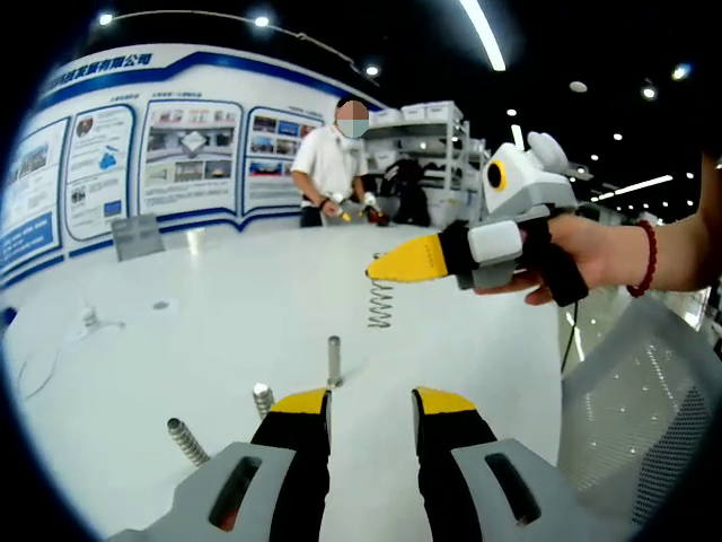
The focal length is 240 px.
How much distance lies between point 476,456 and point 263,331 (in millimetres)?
325

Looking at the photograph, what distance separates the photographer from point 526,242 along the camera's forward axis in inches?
5.15

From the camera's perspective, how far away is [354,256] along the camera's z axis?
2.495ft

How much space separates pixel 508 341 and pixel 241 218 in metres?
2.332

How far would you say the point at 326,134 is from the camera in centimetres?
133.3

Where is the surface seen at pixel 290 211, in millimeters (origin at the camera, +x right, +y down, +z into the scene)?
(-844, -720, 2476)

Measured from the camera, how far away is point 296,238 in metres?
1.005

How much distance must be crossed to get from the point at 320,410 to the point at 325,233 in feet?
3.783

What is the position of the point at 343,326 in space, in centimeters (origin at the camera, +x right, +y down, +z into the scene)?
(-3.6, 7.4, 35.2)

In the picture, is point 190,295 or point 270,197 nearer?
point 190,295

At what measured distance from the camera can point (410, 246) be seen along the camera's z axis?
0.462ft

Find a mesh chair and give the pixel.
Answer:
[642,405]

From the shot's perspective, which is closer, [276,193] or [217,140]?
[217,140]

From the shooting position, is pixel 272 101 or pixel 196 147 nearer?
pixel 196 147

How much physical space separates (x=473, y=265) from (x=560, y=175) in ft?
0.382

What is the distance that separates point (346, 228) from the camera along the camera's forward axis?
1.389 metres

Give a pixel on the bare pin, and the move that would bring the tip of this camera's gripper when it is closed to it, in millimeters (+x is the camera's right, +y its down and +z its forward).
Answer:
[334,360], offset (-35, 23, 107)

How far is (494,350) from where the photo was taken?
0.303 meters

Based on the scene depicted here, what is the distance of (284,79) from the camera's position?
5.838 feet
